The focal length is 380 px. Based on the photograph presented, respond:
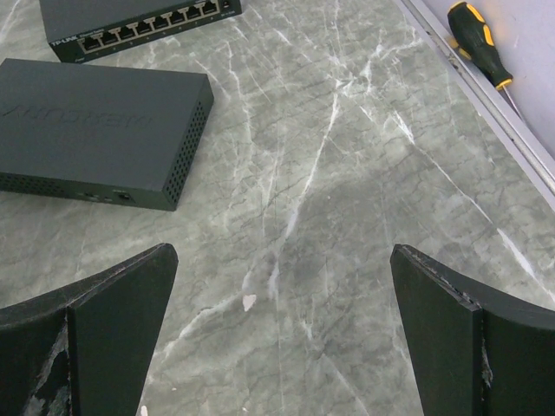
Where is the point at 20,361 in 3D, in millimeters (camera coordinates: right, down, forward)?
(-46, 28, 70)

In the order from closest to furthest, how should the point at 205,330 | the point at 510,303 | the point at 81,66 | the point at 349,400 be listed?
the point at 510,303
the point at 349,400
the point at 205,330
the point at 81,66

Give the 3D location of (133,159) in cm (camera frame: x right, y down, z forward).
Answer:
(-8.9, -3.0, 23.7)

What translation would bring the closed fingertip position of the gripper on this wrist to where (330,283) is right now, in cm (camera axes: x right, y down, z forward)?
(2.8, 2.5, 6.5)

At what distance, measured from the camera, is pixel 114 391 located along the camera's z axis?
10.4 cm

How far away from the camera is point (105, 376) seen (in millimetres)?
99

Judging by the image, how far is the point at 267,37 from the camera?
324mm

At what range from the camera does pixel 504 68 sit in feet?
0.993

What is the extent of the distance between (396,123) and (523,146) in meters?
0.089

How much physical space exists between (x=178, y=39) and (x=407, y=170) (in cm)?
22.7

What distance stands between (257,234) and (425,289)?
0.136 m

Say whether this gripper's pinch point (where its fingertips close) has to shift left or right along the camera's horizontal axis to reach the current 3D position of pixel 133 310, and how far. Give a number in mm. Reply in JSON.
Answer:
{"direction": "left", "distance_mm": 45}

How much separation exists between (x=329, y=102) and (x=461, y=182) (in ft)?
0.363

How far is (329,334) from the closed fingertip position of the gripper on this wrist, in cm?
7.6

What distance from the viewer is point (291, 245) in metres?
0.227

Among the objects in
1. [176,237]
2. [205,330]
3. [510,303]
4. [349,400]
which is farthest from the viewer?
[176,237]

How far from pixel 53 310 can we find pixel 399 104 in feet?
0.846

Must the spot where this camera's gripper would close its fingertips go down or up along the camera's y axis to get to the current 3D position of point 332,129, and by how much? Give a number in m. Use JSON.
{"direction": "up", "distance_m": 0.074}

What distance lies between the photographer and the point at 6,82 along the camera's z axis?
280 millimetres

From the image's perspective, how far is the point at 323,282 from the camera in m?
0.215

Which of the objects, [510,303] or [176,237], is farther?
[176,237]

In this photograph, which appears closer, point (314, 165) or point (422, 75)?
point (314, 165)

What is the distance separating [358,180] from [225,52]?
0.165 metres

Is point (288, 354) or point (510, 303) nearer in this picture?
point (510, 303)

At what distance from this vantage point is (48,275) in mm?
231

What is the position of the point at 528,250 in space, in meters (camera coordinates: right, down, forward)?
(0.149, 0.025, 0.214)

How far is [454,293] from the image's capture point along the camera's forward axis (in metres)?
0.090
